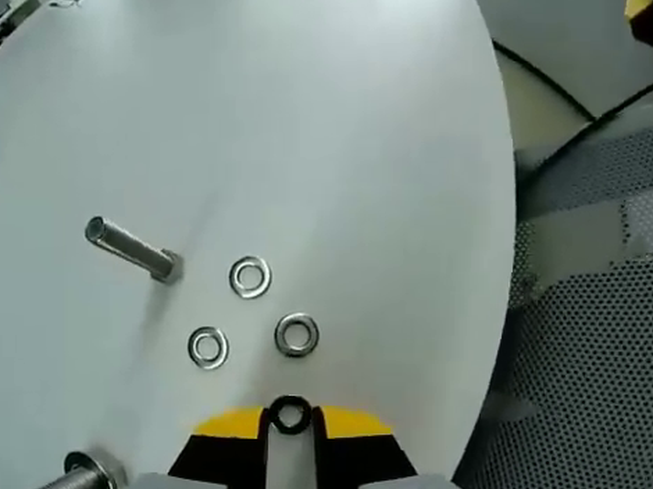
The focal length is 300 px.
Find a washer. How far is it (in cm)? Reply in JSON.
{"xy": [293, 320], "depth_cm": 13.2}
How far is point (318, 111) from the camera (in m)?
0.155
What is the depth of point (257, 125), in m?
0.155
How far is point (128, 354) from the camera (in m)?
0.132
